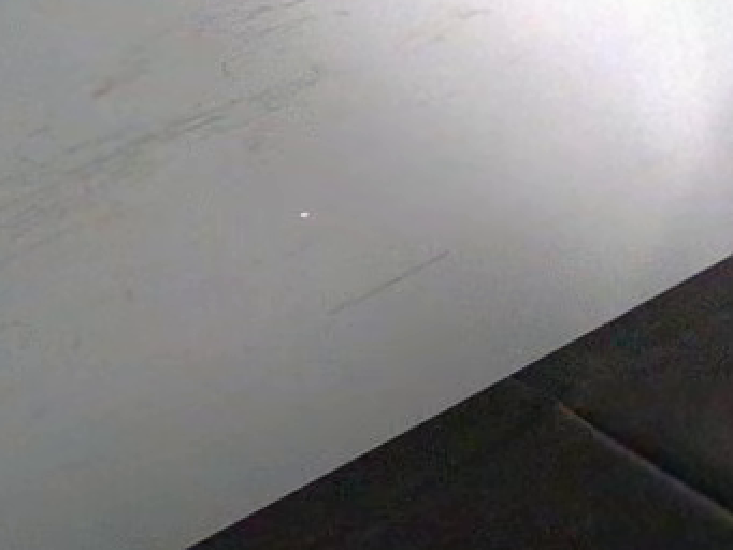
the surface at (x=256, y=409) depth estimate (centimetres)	72
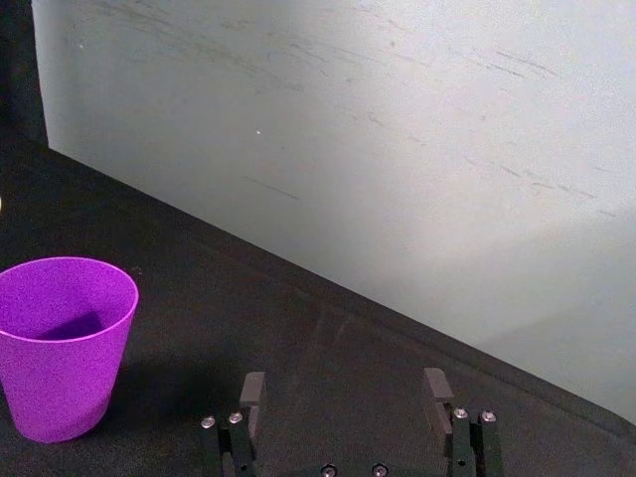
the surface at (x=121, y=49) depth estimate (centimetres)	74
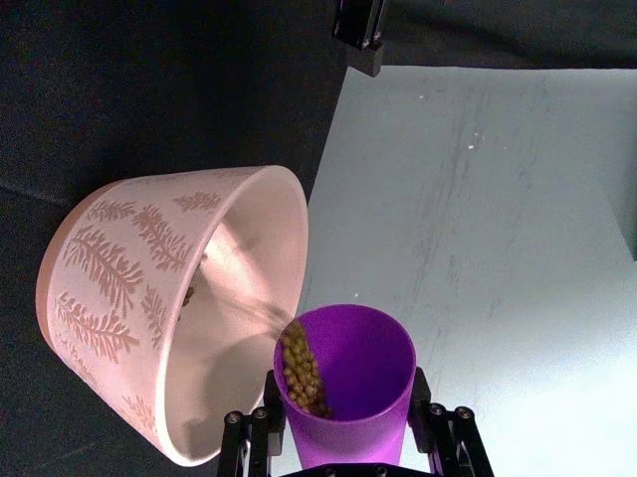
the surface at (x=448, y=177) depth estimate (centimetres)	73
